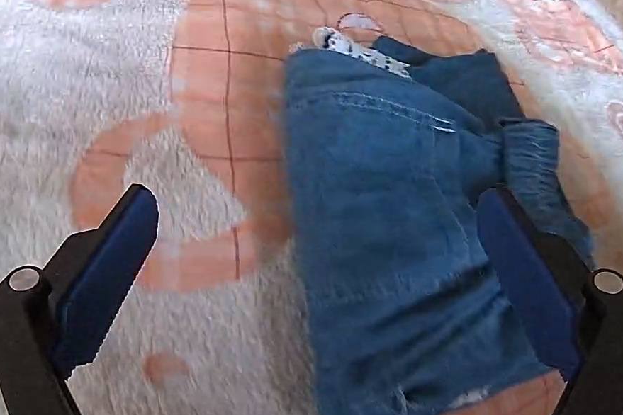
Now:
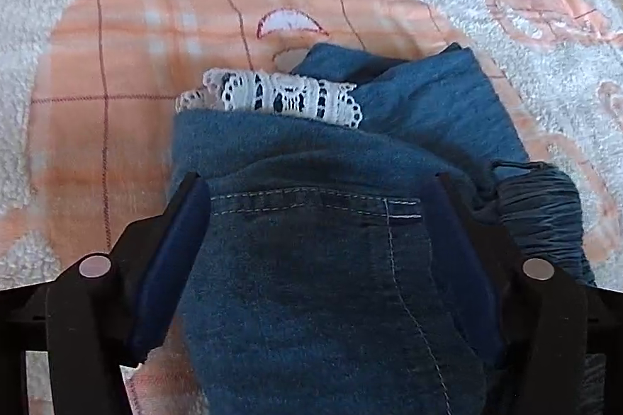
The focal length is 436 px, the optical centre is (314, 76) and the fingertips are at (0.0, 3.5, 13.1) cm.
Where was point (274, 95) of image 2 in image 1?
[358, 54]
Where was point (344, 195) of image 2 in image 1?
[406, 108]
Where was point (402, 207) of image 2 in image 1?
[442, 123]
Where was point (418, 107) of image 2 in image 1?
[451, 85]
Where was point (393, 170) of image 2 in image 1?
[436, 106]
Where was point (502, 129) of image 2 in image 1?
[511, 107]
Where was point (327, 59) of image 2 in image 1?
[388, 47]
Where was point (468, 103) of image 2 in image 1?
[489, 90]
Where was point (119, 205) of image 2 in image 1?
[237, 118]
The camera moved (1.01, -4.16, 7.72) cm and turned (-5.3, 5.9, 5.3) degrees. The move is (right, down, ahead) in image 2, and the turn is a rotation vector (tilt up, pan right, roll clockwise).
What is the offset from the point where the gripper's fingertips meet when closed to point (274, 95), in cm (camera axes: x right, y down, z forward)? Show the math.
Same point in image 1: (358, 54)
Lens distortion: small
Corrected for the turn = (358, 54) rotated by (5.3, -5.9, -5.3) degrees = (309, 12)
Disparity in y = 12 - 95 = -83 px
Pixels from centre = 12 - 76 = -64 px
Depth = (focal length * move down - pixels from centre * move ahead) / disparity = (436 * (-4.16) - (-64) * 7.72) / (-83) = (-1813.76 - (-494.08)) / (-83) = -1319.68 / (-83) = 15.9 cm
Right of the camera = (x - centre x) * depth / focal length = (274 - 314) * 15.9 / 436 = -1.5 cm
Down from the camera = (y - centre y) * depth / focal length = (95 - 76) * 15.9 / 436 = 0.7 cm
Offset = (right, down, depth) - fingertips = (-1.5, 0.7, 15.9) - (0.0, 3.5, 13.1) = (-1.5, -2.8, 2.8) cm
Between the fingers? no
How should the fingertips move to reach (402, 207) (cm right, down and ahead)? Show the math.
Same point in image 1: (442, 123)
Lens distortion: small
Corrected for the turn = (442, 123) rotated by (5.3, -5.9, -5.3) degrees = (396, 72)
Disparity in y = 72 - 207 = -135 px
Pixels from centre = 72 - 76 = -4 px
Depth = (focal length * move down - pixels from centre * move ahead) / disparity = (436 * (-4.16) - (-4) * 7.72) / (-135) = (-1813.76 - (-30.88)) / (-135) = -1782.88 / (-135) = 13.2 cm
Right of the camera: about 2.8 cm
Down from the camera: about 4.2 cm
Offset = (right, down, depth) - fingertips = (2.8, 4.2, 13.2) - (0.0, 3.5, 13.1) = (2.8, 0.7, 0.1) cm
Between the fingers? maybe
